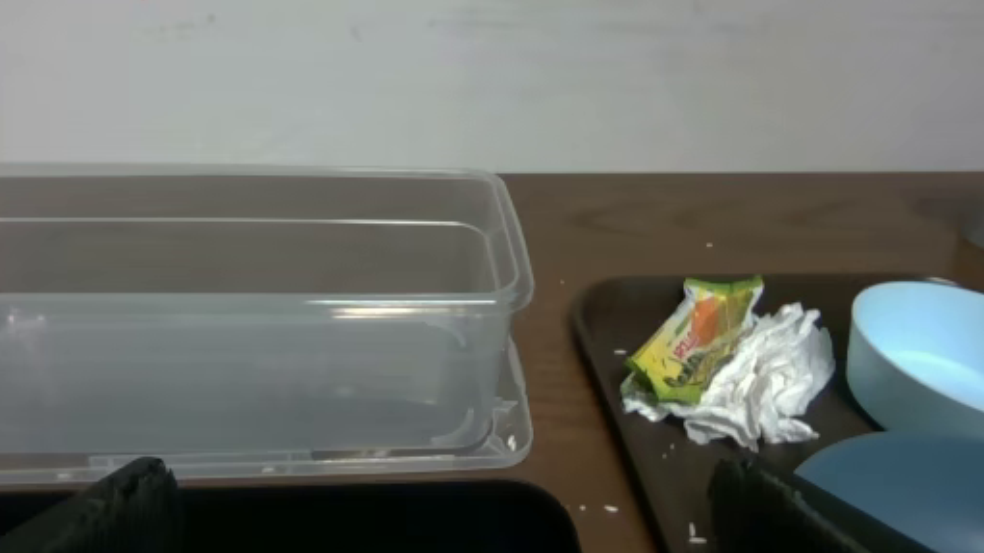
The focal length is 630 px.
Sideways move to line up with the wrapper at (698, 332), please. No need to be exact. Answer: About 15 cm to the right, I think.
need to line the fingers up with the saucer at (958, 353), which way, left or right? Answer: right
Along the approach axis only, how far from the fingertips to the tissue at (765, 382)? No need to be exact. Answer: Close to 19 cm.
